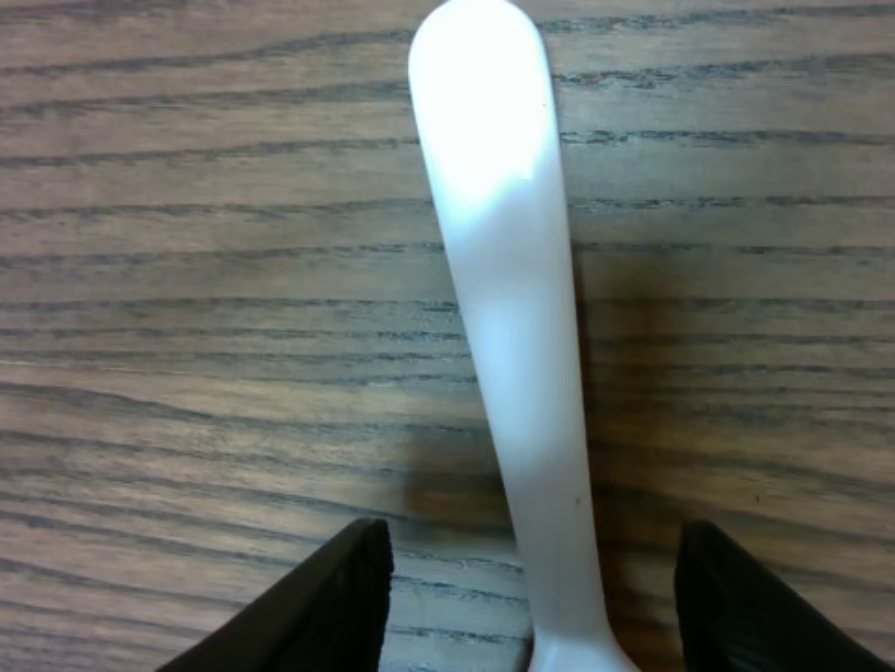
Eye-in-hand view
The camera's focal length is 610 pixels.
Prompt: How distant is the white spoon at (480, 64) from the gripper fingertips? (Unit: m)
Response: I'd put it at 0.077 meters.

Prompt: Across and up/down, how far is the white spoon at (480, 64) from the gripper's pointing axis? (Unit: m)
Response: The gripper should go 0.007 meters to the left and 0.070 meters up.

